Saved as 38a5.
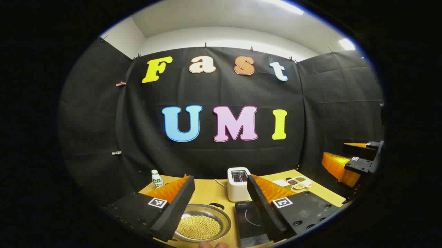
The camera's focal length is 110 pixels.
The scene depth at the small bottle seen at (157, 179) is 48.1cm.
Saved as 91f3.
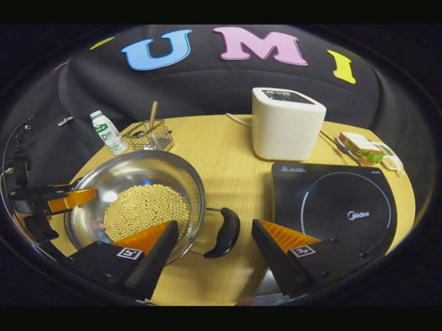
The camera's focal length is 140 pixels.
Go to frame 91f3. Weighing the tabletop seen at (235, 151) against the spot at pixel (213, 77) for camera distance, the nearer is the tabletop seen at (235, 151).
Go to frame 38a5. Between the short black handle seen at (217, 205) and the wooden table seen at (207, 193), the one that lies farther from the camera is the wooden table.
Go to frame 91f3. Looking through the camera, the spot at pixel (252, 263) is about 13.9cm away.
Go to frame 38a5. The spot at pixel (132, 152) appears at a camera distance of 71.8cm.
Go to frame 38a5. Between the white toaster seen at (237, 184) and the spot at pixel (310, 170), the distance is 89.7cm.
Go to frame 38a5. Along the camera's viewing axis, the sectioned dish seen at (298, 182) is 50.2cm out.
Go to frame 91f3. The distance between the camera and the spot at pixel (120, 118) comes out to 61.1cm.
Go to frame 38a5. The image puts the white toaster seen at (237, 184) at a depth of 45.6cm.
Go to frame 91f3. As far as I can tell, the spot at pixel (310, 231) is 12.5cm from the camera.
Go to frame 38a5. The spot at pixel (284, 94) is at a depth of 89.6cm.
